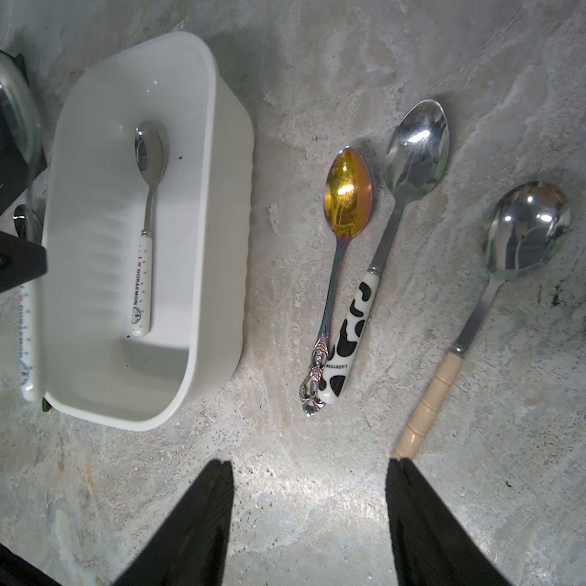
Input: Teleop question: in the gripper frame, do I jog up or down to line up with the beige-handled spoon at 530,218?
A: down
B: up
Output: B
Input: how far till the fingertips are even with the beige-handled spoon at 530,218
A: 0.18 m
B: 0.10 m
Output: B
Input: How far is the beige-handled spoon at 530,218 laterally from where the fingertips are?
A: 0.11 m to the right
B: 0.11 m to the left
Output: A
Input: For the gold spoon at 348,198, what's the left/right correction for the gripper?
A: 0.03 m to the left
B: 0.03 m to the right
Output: B
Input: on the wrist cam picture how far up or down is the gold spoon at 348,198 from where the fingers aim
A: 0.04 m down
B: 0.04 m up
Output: B
